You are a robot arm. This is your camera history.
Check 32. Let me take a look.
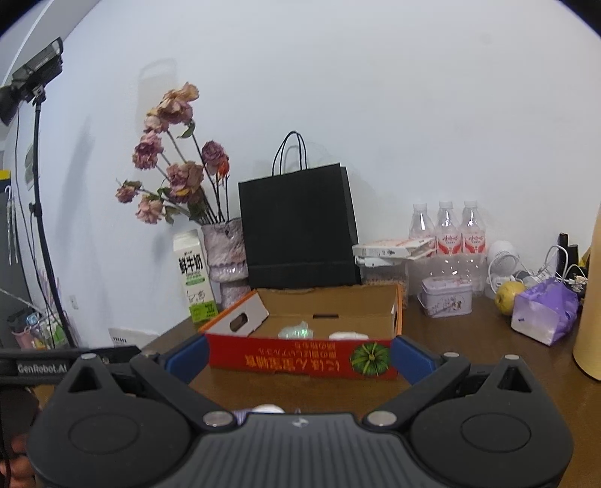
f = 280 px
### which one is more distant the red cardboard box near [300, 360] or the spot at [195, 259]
The spot at [195, 259] is the farther one.

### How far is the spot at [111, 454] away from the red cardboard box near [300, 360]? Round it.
About 15 inches, straight-line.

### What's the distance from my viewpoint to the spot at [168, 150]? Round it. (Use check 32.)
Roughly 31 inches.

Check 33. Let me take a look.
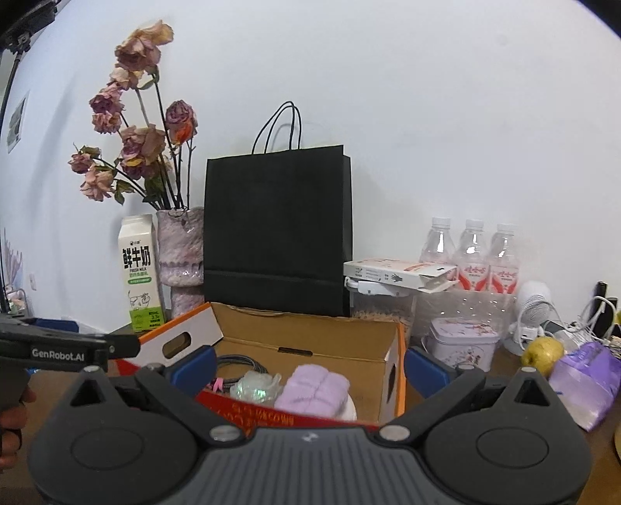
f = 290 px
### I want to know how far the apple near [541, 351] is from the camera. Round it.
Its depth is about 12 inches.

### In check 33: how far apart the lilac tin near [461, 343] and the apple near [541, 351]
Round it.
My estimate is 5 inches.

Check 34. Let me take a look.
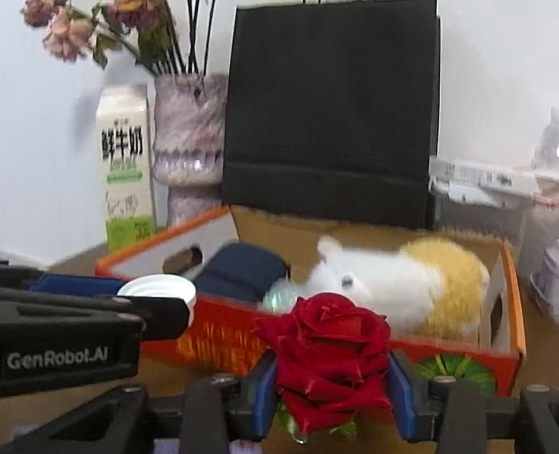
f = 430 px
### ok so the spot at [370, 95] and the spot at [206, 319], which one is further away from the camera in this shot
It's the spot at [370, 95].

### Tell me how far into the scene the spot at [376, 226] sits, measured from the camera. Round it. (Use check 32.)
Around 26 inches.

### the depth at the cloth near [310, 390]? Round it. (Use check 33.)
Estimated at 10 inches.

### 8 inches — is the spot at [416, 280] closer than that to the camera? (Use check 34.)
no

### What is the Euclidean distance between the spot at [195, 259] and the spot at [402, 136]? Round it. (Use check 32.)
Best guess: 23 inches.

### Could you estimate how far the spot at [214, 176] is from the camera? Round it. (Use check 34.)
22 inches, roughly.

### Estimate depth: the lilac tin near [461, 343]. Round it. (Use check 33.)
I'd say 15 inches.

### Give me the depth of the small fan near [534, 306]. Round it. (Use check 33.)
Roughly 15 inches.

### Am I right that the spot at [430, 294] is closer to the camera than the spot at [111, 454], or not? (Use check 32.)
no

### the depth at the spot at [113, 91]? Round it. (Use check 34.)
That's 22 inches.

